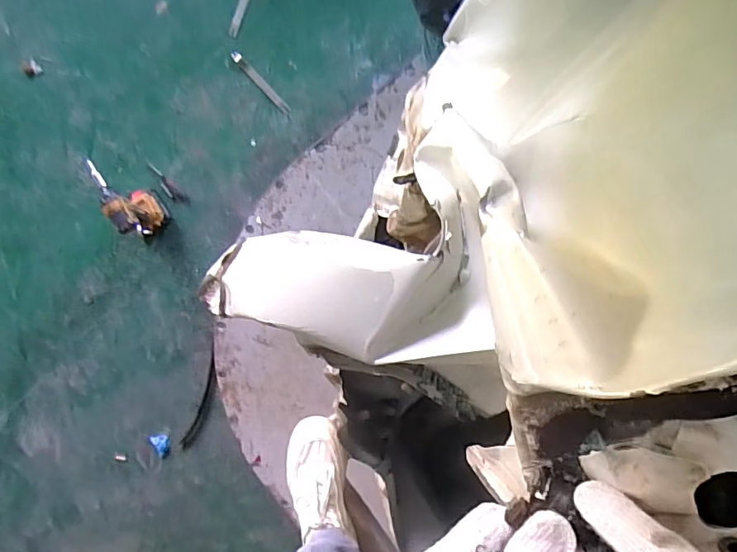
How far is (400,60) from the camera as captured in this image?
146.2cm

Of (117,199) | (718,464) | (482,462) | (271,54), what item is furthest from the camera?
(271,54)

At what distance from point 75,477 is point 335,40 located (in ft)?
5.225

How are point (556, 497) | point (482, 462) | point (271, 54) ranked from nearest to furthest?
point (556, 497), point (482, 462), point (271, 54)

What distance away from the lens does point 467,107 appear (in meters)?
0.473

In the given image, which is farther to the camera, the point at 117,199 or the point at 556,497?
the point at 117,199

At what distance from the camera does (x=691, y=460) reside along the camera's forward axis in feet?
0.803

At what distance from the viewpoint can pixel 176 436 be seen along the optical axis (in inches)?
65.16

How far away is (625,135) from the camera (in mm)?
284

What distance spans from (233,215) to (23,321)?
74.3cm

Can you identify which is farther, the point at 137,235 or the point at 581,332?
the point at 137,235

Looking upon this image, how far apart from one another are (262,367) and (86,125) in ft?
2.896

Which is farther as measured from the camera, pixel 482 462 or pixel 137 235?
pixel 137 235

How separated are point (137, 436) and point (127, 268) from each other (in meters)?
0.553

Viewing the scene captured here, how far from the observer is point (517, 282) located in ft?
0.898

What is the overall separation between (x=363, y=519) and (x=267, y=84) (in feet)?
3.821

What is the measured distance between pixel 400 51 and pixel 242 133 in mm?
513

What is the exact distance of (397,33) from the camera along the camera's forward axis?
144.2cm

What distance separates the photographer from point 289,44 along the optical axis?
1.437 m

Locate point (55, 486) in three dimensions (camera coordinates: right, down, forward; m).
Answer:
(-1.018, 0.684, 1.658)

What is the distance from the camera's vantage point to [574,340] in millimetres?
249

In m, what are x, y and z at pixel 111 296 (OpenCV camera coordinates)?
(-0.797, 0.063, 1.583)

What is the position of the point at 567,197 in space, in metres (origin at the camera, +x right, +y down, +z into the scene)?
(0.127, -0.050, 0.325)
